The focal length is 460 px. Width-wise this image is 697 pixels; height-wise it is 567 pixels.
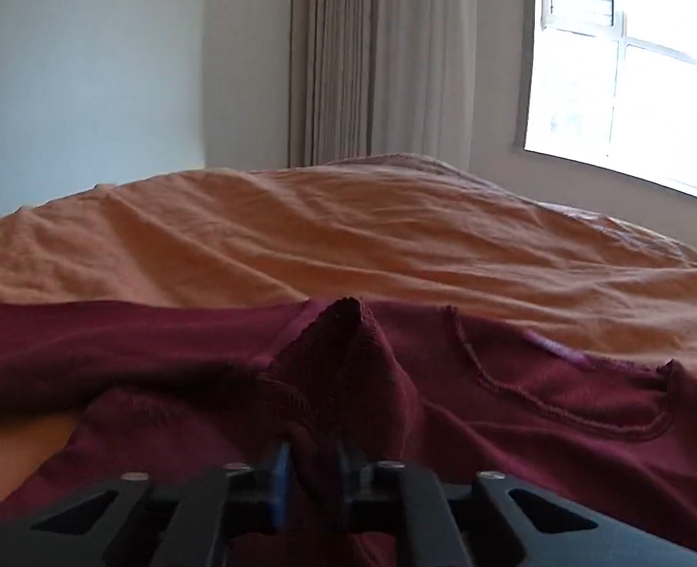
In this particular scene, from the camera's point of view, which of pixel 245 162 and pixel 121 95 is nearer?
pixel 121 95

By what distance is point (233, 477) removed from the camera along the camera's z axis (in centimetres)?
8.7

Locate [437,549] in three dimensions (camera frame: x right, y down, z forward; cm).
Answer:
(1.4, 4.0, 6.2)

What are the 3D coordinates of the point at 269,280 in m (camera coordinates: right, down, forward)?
(-0.065, -0.003, 0.381)

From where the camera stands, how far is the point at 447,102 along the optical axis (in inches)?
95.50

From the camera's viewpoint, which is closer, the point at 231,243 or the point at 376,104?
the point at 231,243

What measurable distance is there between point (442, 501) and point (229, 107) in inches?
99.97

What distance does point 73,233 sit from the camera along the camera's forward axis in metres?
0.41

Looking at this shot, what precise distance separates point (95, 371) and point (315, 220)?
31.4 centimetres

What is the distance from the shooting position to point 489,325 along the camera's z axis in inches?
11.38

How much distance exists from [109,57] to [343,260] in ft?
5.76

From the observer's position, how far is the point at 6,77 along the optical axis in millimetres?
1180

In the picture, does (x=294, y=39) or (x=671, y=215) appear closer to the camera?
(x=671, y=215)

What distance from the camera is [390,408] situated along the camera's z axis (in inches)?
5.66

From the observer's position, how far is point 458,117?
2.42 metres

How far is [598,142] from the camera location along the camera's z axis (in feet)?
8.30

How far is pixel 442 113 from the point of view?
2.46 metres

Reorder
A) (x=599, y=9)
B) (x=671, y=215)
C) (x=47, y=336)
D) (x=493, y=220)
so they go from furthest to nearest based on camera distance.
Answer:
(x=599, y=9), (x=671, y=215), (x=493, y=220), (x=47, y=336)

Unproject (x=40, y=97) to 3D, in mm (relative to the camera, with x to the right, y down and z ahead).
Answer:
(-1105, -727, 1337)

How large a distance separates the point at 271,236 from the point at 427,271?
0.17 metres

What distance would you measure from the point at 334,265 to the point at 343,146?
2.50 m

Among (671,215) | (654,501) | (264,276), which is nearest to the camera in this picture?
(654,501)

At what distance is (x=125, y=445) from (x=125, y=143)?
6.381 feet
